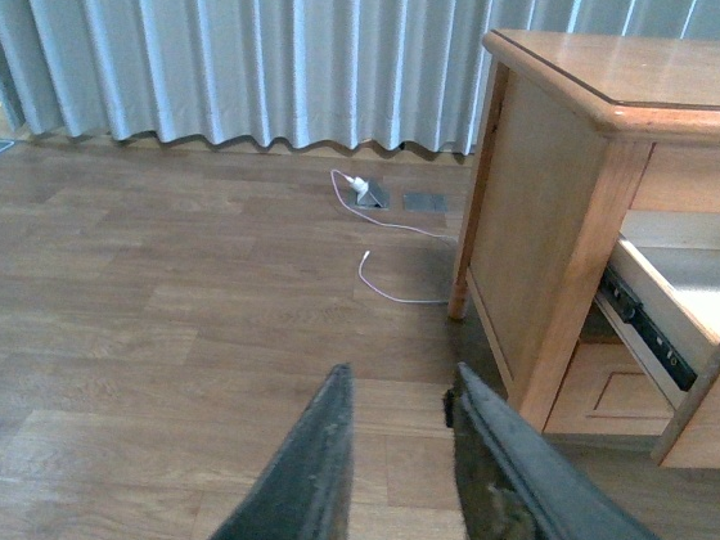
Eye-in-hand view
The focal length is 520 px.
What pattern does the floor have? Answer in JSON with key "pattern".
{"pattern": "wood-grain planks"}
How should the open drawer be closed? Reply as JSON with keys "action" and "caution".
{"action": "push the front evenly and gently along its slides", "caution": "keep fingers clear of the gap and the slides"}
Please report the distance between the lens and the spot at [544, 431]. (in cm)
Roughly 63.1 cm from the viewpoint.
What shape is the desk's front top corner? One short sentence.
The corner is rounded.
What's the as-the-crow-flies distance from the spot seen at [550, 199] to the spot at [216, 423]? (in cm)
About 56.7 cm apart.
